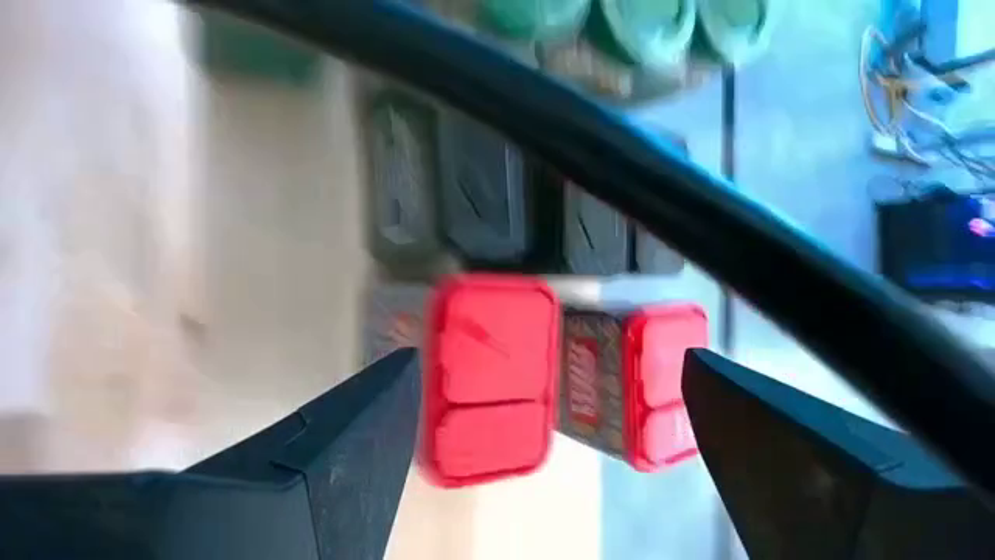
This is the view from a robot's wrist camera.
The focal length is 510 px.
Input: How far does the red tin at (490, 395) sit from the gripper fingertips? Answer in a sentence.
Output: The straight-line distance between the gripper tips and the red tin at (490, 395) is 5.2 centimeters.
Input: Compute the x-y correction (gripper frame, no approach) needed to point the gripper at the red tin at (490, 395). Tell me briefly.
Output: Move 1.5 centimeters left and 3.2 centimeters down.
